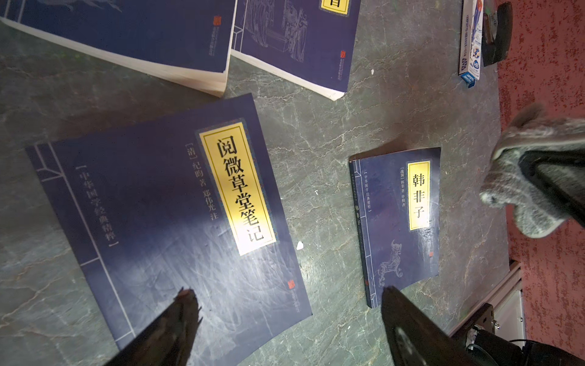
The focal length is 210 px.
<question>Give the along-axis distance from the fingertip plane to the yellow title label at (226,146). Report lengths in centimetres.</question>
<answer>7.7 centimetres</answer>
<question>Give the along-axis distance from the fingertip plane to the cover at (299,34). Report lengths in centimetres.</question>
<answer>19.4 centimetres</answer>
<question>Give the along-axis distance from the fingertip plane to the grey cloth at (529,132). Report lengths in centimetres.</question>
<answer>11.6 centimetres</answer>
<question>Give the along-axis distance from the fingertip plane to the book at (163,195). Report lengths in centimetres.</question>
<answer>5.6 centimetres</answer>
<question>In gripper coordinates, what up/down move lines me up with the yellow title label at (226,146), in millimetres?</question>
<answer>43 millimetres up</answer>
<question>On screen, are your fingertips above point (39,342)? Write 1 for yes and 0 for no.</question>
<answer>1</answer>
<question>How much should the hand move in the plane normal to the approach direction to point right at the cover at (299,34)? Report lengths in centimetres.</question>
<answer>1.0 centimetres to the right / 11.9 centimetres up</answer>
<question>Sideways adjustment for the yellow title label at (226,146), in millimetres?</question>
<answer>45 millimetres to the left</answer>
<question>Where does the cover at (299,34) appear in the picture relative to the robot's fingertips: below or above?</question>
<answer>above</answer>
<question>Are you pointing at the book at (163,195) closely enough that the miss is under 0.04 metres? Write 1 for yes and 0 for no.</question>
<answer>0</answer>
